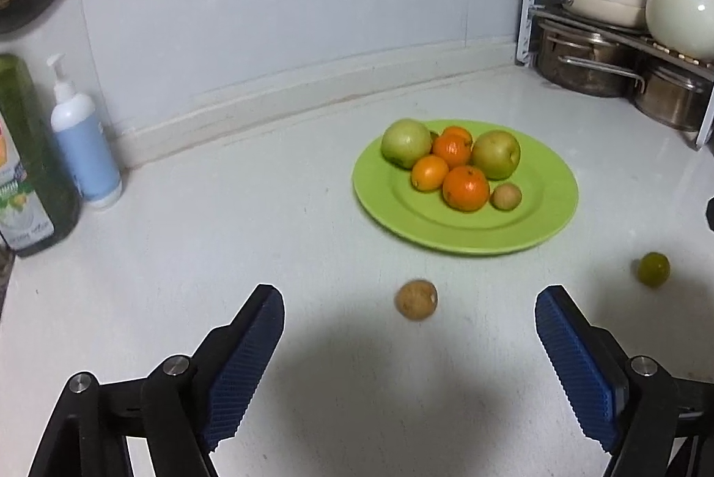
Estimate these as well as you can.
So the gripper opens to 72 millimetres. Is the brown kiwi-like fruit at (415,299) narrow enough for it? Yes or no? yes
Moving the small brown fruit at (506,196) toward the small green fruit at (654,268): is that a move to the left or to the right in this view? right
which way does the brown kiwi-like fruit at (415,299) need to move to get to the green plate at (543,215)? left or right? right
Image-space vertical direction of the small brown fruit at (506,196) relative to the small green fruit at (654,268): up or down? up
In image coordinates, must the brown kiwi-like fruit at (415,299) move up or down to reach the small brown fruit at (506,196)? up
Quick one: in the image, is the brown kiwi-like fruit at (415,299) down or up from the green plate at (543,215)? down
